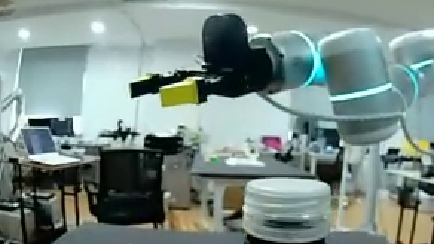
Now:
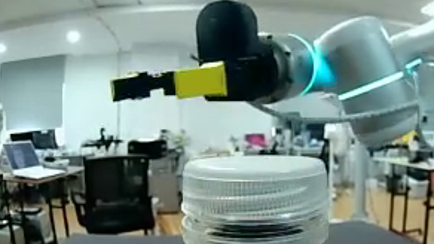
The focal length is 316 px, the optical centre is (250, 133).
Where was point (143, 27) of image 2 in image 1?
[167, 23]
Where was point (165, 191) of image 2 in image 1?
[178, 186]
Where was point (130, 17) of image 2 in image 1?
[155, 12]
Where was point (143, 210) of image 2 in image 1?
[154, 204]
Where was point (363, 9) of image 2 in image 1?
[386, 20]
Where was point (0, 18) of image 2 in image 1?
[25, 5]
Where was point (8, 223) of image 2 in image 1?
[19, 206]
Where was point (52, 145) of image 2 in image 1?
[69, 132]
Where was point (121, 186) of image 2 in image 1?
[135, 179]
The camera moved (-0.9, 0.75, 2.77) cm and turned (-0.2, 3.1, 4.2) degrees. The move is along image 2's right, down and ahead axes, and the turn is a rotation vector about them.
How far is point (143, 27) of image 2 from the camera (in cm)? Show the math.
In image 1: (167, 23)
Lens distortion: too large to triangulate
Depth ≈ 372.9 cm
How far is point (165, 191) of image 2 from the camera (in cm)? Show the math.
In image 1: (178, 186)
Lens distortion: small
Without the rotation = (178, 186) rotated by (0.2, -3.1, -4.2) degrees = (164, 191)
Disparity in x = 164 - 165 = -1 px, too small to triangulate
Depth ≈ 356.9 cm
